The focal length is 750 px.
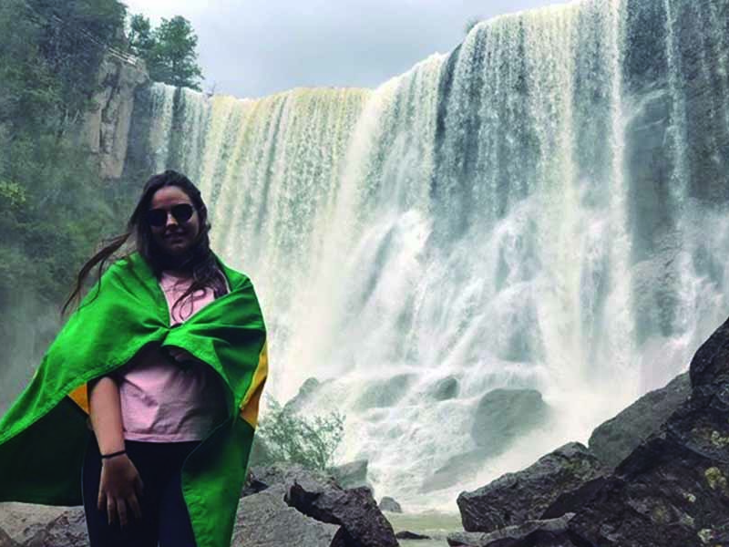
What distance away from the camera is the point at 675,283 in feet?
52.6

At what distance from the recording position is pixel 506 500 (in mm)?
6409

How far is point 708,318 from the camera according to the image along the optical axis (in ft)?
49.7

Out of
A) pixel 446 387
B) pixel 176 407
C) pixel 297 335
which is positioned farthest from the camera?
pixel 297 335

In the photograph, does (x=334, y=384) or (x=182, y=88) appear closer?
(x=334, y=384)

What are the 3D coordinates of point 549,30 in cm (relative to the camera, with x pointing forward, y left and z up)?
(1912, -469, 617)

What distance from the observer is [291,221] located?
77.7ft

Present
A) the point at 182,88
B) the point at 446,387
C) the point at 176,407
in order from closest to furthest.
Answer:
the point at 176,407, the point at 446,387, the point at 182,88

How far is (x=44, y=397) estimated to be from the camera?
1659 millimetres

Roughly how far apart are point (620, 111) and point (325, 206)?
30.2 ft

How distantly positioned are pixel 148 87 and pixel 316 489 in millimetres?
24157

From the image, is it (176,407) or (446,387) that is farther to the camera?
(446,387)

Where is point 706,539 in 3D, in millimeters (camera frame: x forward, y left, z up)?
(3033, -1377, -1069)

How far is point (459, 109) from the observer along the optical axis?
20225mm

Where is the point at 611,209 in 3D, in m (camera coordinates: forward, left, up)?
(17.47, -5.74, 1.49)

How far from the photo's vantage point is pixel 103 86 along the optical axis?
2567 cm

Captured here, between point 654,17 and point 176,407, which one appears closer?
point 176,407

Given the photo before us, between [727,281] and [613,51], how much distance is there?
6.41 meters

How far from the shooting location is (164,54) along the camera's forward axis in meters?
38.1

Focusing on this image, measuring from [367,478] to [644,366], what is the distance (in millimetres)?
6375

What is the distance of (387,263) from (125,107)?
12.0 meters

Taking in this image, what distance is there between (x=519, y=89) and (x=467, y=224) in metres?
3.70

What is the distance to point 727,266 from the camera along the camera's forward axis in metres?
15.5
